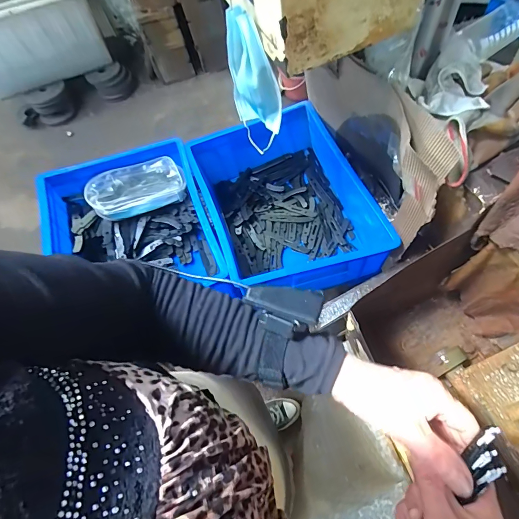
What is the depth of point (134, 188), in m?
0.709
